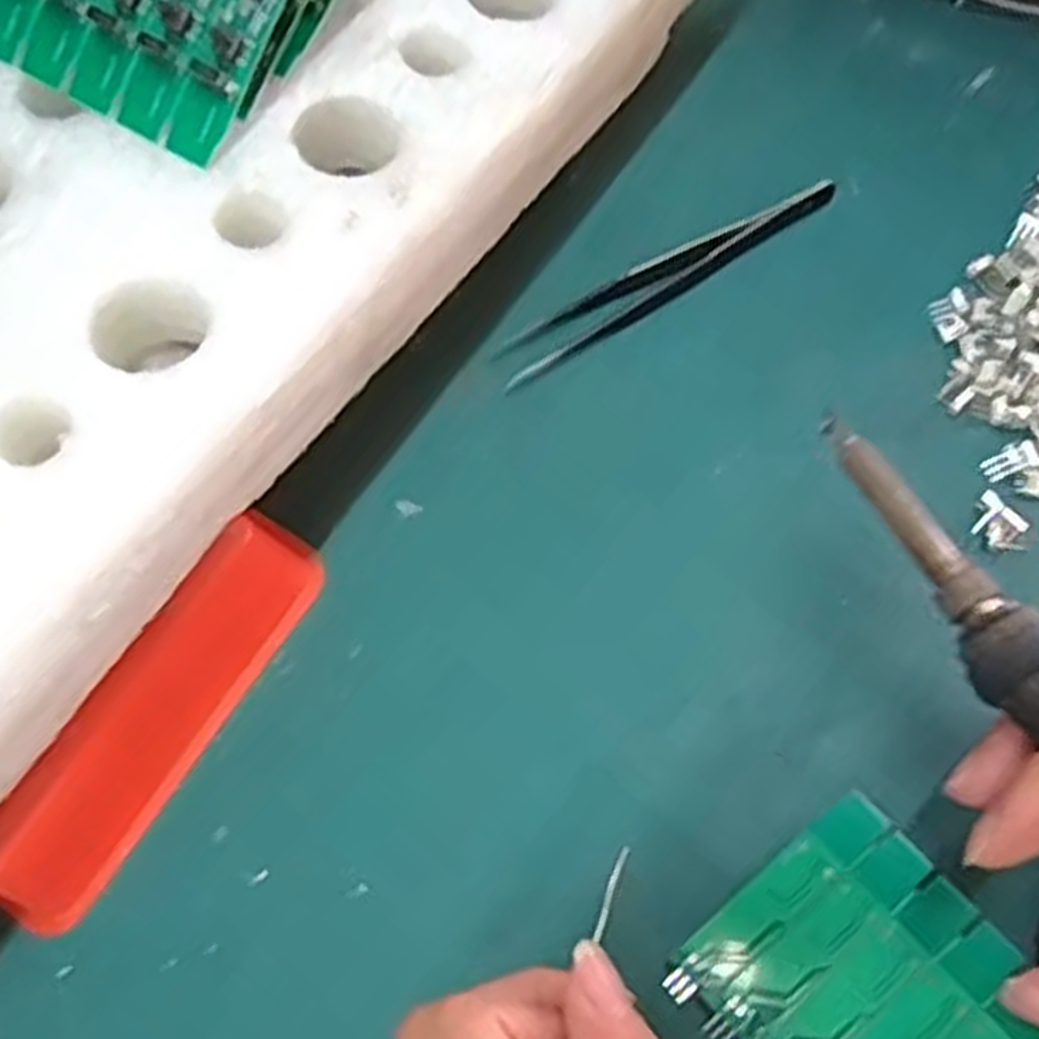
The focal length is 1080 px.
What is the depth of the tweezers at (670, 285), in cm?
33.3
